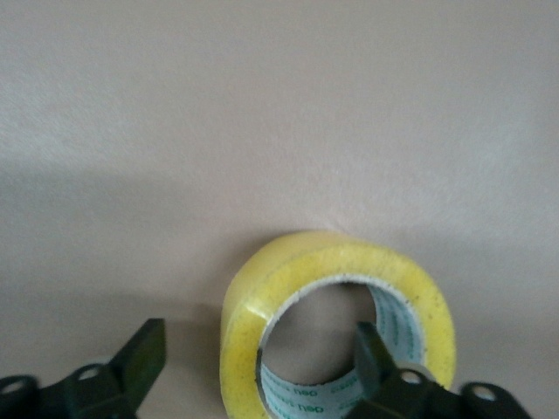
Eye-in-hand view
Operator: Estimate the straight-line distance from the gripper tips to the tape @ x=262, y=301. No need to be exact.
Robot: ~4 cm.
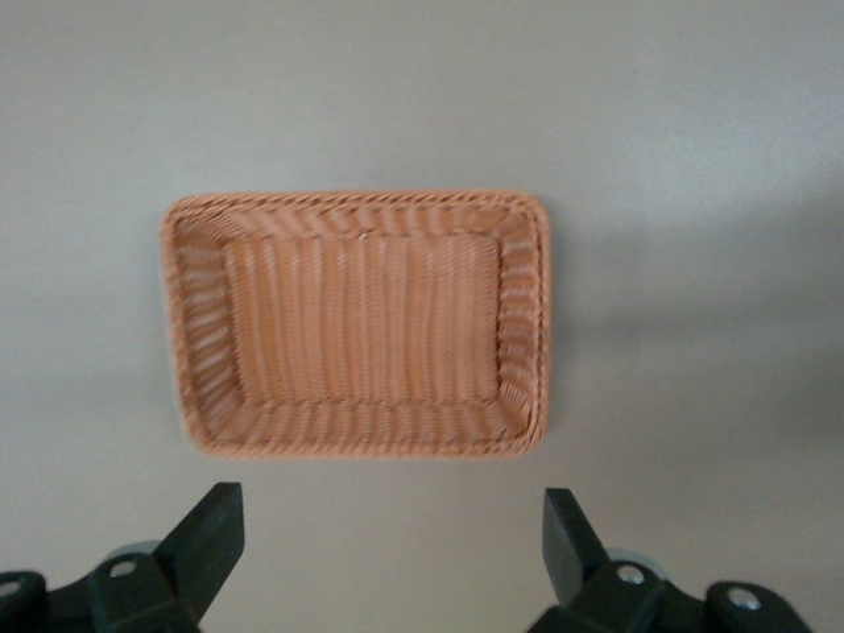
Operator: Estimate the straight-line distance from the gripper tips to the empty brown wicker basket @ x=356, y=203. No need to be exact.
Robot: ~33 cm.
